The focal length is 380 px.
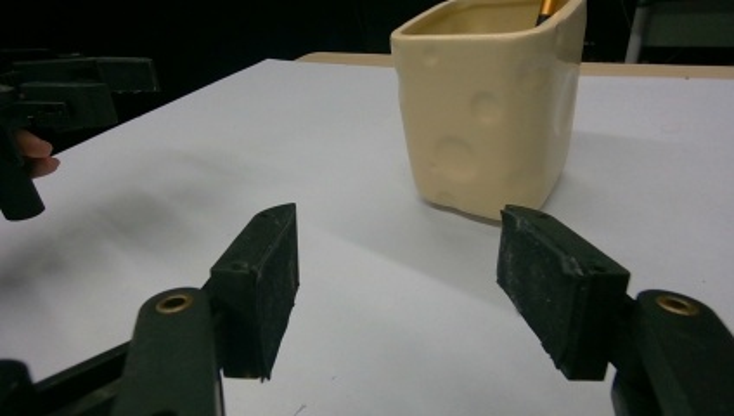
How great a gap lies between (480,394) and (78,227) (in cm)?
35.1

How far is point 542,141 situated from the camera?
190mm

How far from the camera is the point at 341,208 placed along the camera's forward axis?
274mm

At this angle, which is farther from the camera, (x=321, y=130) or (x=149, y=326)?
(x=321, y=130)

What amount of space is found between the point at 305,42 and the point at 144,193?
146.4cm

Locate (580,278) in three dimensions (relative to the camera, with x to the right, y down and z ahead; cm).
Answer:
(3.9, 1.3, 6.8)

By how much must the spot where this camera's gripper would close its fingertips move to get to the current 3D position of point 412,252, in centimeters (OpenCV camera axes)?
(1.9, 1.8, 11.3)

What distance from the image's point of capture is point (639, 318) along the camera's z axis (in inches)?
2.52

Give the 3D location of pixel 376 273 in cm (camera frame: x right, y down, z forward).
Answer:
(0.6, 3.8, 21.8)

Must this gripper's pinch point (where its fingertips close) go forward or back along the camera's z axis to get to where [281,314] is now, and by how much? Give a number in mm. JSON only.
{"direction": "back", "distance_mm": 29}

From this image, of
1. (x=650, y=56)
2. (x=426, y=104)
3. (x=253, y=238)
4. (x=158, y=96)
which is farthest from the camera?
(x=650, y=56)

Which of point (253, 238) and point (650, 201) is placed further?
point (650, 201)

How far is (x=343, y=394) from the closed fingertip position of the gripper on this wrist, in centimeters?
9.3

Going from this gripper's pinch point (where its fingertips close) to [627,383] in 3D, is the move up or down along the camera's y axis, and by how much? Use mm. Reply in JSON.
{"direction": "down", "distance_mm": 23}

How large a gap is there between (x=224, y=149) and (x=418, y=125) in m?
0.260

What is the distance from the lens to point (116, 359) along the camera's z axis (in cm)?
6.1

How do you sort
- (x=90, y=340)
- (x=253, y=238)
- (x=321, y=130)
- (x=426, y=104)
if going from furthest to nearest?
(x=321, y=130), (x=90, y=340), (x=426, y=104), (x=253, y=238)

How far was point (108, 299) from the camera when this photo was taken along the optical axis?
24.7 cm

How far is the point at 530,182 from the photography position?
0.202 metres

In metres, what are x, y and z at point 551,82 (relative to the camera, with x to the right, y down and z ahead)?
(0.087, -0.058, 0.174)

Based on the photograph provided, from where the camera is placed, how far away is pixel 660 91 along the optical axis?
1.035 ft

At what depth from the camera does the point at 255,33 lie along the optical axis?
4.755 feet

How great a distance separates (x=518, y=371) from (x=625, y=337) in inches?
4.11

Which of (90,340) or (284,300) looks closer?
(284,300)

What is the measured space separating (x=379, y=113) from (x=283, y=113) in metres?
0.127

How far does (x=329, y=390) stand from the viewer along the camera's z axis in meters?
0.169

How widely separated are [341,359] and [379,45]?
167.6cm
